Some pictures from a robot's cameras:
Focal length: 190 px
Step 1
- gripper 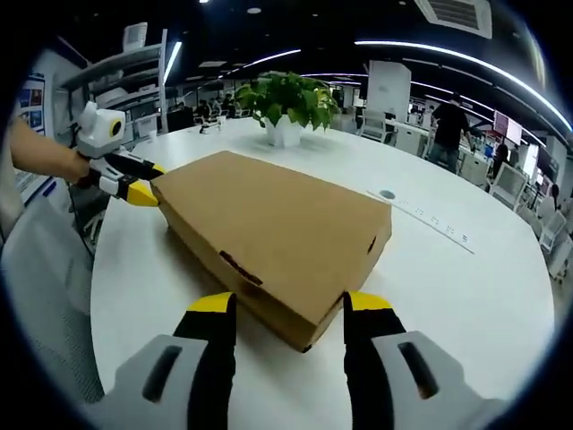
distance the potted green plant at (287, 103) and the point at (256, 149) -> 8.1 inches.
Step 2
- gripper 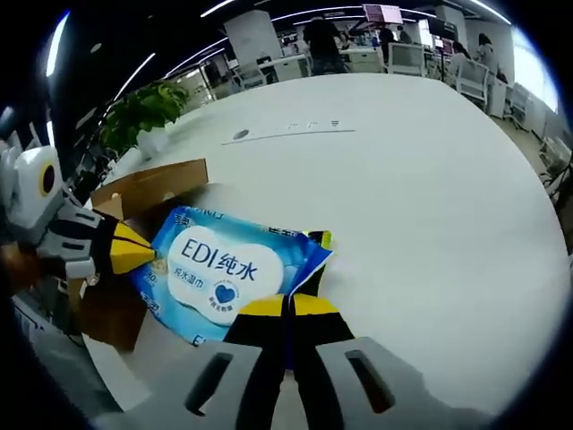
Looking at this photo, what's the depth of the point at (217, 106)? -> 31.0 inches.
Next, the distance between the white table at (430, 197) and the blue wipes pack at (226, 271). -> 8.7 inches.
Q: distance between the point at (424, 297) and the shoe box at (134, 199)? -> 11.8 inches.
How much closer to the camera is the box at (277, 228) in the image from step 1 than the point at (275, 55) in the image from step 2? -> 146.5 inches.
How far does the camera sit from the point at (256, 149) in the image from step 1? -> 26.2 inches.
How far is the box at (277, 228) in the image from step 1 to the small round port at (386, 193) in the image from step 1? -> 14.1 inches.
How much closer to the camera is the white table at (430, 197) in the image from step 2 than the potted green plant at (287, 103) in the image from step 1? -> 15.3 inches.
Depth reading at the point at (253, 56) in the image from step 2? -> 152.6 inches.
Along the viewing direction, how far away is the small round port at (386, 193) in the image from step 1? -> 15.8 inches.
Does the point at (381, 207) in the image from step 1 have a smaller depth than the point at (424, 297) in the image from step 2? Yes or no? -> No.
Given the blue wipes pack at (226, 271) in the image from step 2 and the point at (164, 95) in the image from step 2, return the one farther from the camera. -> The point at (164, 95) in the image from step 2.
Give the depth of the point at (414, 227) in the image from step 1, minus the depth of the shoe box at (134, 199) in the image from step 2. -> 5.3 inches.
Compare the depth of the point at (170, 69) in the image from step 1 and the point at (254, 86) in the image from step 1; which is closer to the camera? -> The point at (254, 86) in the image from step 1.
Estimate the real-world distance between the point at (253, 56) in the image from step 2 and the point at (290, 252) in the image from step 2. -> 228.1 inches.
